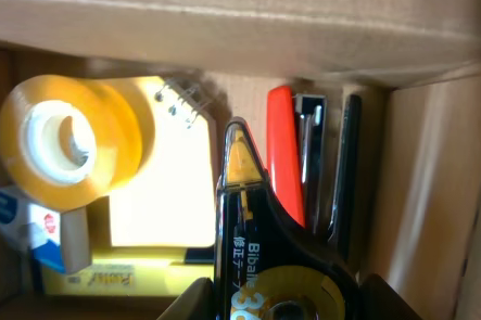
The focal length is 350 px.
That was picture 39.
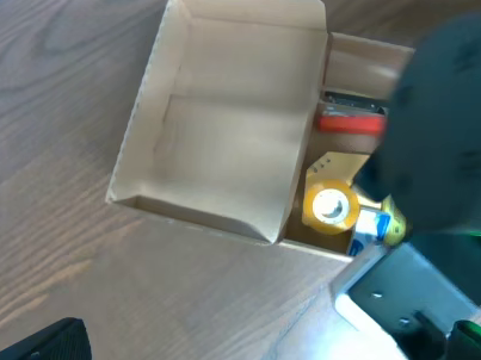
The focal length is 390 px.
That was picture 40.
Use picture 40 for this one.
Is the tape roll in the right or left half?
right
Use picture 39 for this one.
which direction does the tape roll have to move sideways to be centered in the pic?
right
